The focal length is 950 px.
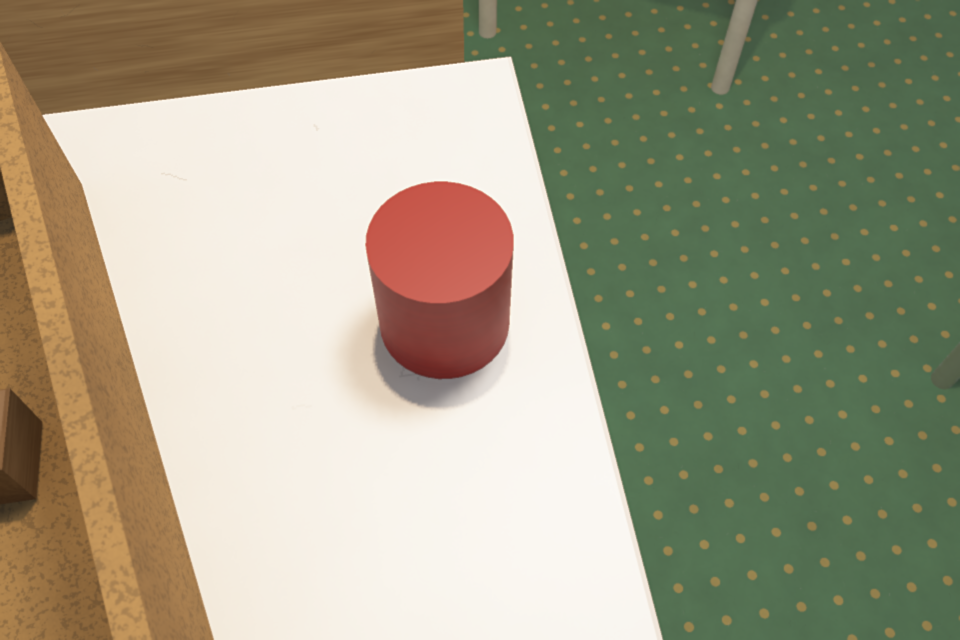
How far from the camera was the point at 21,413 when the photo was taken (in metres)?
0.291

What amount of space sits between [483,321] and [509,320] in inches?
1.19

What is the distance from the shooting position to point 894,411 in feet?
3.912

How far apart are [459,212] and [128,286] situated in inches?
5.05

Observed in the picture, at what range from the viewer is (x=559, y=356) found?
32.3cm

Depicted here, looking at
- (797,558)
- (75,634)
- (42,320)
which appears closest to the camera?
(42,320)

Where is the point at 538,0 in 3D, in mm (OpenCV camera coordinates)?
(97, -528, 1570)

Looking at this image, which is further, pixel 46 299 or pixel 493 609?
pixel 493 609

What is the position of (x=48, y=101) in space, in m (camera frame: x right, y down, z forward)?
(-0.288, -0.146, 0.635)

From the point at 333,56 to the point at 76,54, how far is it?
16.3 centimetres

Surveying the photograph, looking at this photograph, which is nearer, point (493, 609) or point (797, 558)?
point (493, 609)

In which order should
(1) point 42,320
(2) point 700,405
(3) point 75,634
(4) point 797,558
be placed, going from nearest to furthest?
1. (1) point 42,320
2. (3) point 75,634
3. (4) point 797,558
4. (2) point 700,405

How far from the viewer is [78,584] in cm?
28.1

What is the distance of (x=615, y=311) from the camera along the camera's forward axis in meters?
1.266

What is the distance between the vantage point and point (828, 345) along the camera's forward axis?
1.240 metres

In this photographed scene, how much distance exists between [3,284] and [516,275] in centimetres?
18.1

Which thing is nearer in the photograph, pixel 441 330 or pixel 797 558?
pixel 441 330

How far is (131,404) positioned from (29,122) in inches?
3.71

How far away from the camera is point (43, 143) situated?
30.7 cm

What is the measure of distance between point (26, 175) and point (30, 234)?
0.021 m

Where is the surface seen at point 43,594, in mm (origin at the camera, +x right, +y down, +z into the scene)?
(-128, 81, 279)

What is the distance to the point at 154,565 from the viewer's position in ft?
0.766

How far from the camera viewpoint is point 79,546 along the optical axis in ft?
0.940
